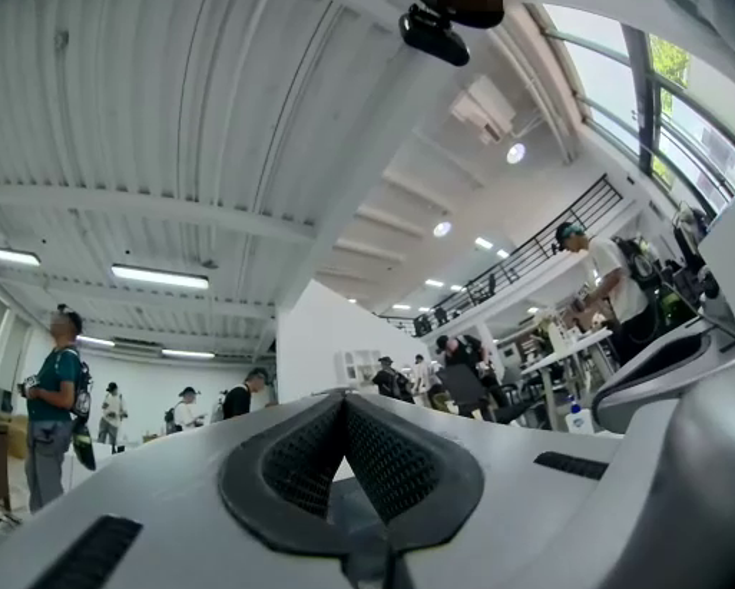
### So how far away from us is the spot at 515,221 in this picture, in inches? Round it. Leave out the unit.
218

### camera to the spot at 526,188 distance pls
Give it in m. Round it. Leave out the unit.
5.11

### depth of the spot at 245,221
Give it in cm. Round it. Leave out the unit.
180

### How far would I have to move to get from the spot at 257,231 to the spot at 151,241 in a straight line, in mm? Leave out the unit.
1389

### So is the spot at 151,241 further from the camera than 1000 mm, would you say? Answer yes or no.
yes

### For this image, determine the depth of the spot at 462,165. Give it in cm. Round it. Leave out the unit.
503

